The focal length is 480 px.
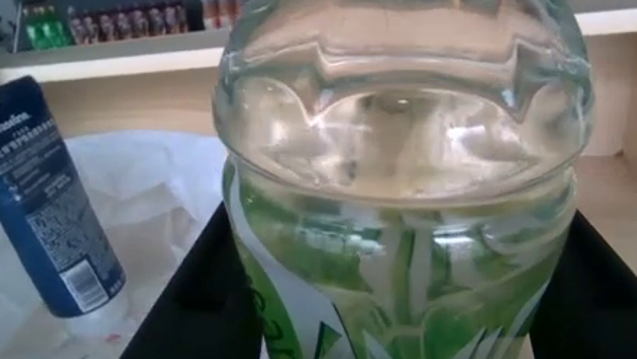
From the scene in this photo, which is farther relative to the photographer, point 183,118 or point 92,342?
point 183,118

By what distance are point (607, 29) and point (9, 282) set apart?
0.514 m

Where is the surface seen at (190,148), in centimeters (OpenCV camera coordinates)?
(-11.6, -2.8, 44.3)

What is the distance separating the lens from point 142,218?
46.8cm

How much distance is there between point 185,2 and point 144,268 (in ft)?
5.955

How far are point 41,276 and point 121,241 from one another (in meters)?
0.107

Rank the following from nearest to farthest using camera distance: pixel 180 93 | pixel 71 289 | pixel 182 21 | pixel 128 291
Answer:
pixel 71 289, pixel 128 291, pixel 180 93, pixel 182 21

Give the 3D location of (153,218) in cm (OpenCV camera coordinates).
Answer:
(-15.9, 3.8, 47.2)

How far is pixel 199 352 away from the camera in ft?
0.233

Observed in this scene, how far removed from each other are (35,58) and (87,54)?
0.232 feet

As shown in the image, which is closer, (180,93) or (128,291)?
(128,291)

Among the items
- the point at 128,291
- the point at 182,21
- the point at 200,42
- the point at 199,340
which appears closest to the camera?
the point at 199,340

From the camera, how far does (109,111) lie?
674mm

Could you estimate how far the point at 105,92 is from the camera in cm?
66.0

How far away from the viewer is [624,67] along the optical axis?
0.455 metres

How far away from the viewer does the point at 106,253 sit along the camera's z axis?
385 millimetres

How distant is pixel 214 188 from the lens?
0.444m

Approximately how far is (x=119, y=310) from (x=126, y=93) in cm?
35.0

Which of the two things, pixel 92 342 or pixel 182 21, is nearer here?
pixel 92 342

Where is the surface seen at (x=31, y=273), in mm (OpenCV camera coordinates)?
(-202, 67, 349)

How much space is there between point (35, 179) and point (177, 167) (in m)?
0.124

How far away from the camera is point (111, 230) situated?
1.484 ft

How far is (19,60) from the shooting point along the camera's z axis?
1.937ft
